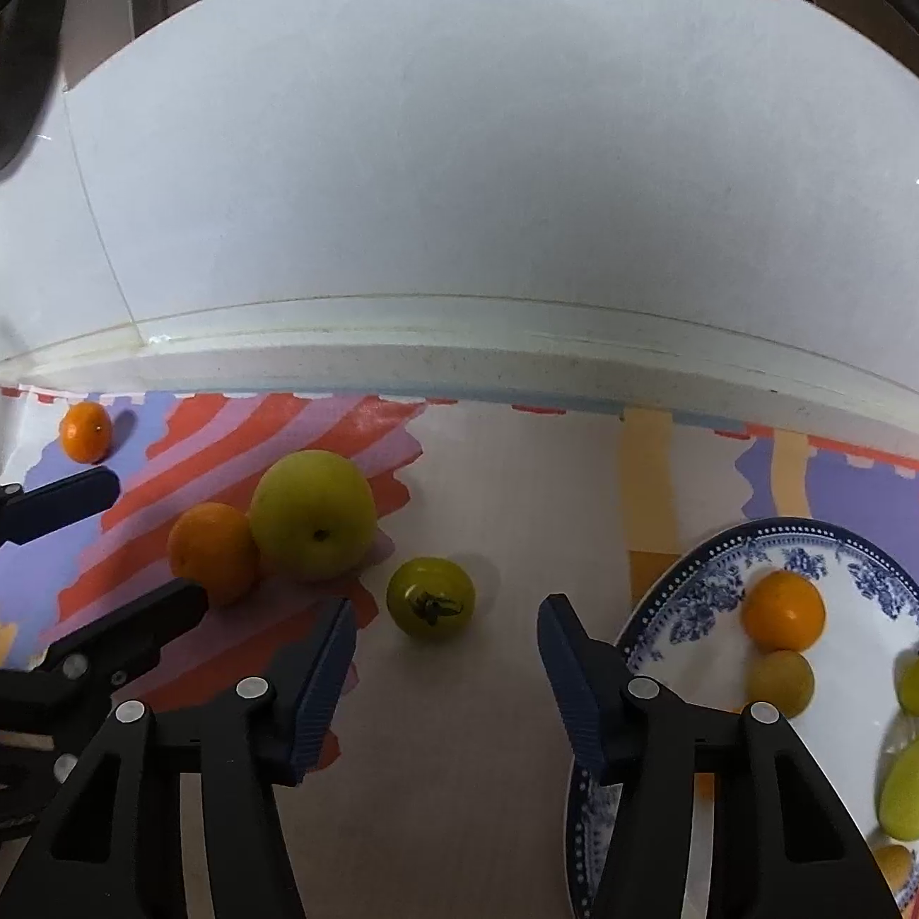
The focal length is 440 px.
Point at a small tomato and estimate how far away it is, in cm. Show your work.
Location: (431, 598)
Edge pixels: (384, 599), (476, 599)
Apparent size = 476 − 384 = 92 px
True size ≈ 3.0 cm
Depth = focal length × true size / apparent size = 440 × 3.0 / 92 = 14.3 cm
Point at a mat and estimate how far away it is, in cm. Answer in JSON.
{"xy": [511, 743], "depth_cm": 12.4}
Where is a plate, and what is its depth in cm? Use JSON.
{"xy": [815, 545], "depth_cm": 14.4}
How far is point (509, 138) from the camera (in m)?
0.129
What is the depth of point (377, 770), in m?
0.119
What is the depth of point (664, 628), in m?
0.132
